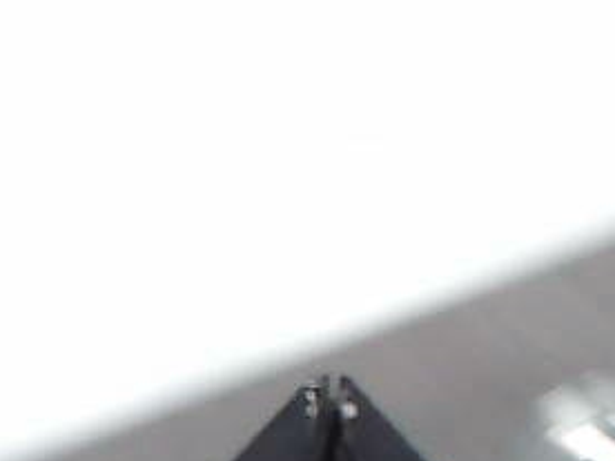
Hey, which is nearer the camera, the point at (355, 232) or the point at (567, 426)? the point at (567, 426)
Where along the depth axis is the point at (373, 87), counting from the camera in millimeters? around 840 millimeters
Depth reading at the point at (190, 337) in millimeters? around 875 millimeters
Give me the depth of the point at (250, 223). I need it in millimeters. around 856 millimeters
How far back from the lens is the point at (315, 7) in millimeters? around 797 millimeters
